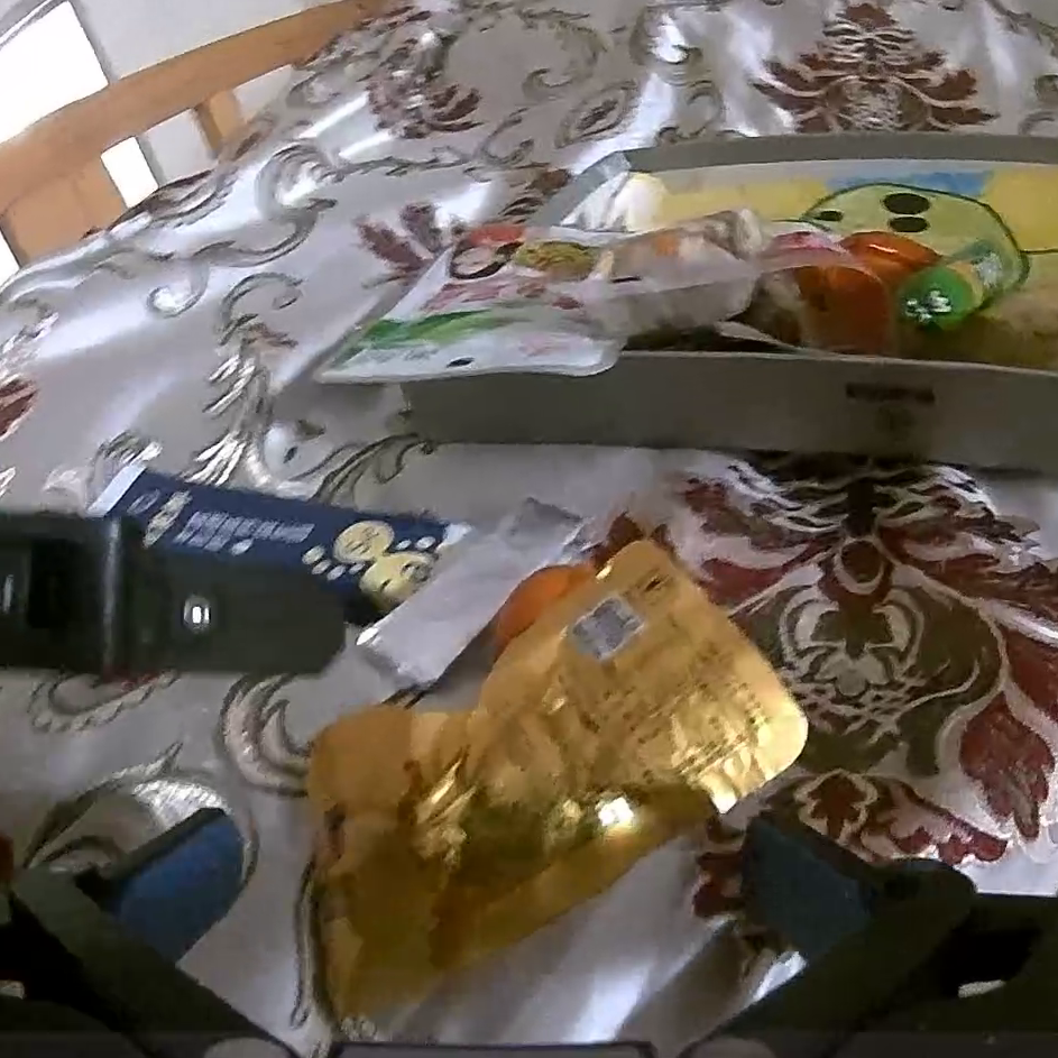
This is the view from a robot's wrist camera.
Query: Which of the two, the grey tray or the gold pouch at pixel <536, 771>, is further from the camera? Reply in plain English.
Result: Depth comparison of the grey tray and the gold pouch at pixel <536, 771>: the farther is the grey tray.
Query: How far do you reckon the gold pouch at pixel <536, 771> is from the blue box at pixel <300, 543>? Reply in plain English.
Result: The blue box lies at a distance from the gold pouch at pixel <536, 771> of about 121 mm.
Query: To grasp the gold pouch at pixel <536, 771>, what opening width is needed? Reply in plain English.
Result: A grasp on the gold pouch at pixel <536, 771> requires a jaw opening of about 46 mm.
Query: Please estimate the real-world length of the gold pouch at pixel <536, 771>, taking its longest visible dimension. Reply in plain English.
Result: At its longest, the gold pouch at pixel <536, 771> measures roughly 100 mm.
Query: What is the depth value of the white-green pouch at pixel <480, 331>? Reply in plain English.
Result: Seen from the camera, the white-green pouch at pixel <480, 331> lies at a depth of 256 mm.
